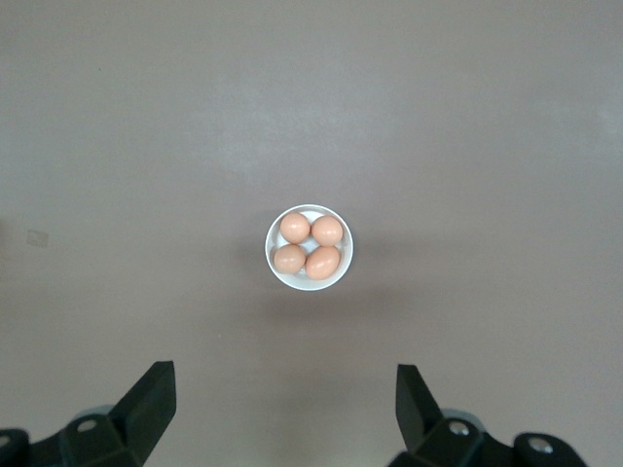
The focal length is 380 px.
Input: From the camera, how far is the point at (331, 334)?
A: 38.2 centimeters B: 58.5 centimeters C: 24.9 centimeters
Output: B
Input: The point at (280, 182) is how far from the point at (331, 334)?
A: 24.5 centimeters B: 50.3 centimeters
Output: A
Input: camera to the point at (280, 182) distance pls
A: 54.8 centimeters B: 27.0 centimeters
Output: A
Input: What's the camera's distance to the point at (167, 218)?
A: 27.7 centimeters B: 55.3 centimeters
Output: B
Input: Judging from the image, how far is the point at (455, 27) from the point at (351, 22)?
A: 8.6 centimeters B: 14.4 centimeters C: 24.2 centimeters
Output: B
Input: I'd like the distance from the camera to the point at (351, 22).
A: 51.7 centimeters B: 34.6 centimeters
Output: A
